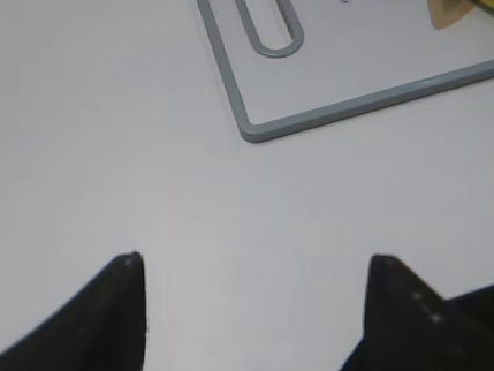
the cutting board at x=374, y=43 horizontal side vs hand	right
the cutting board forward distance from tips along the gripper's pointing direction (centimetres)	31
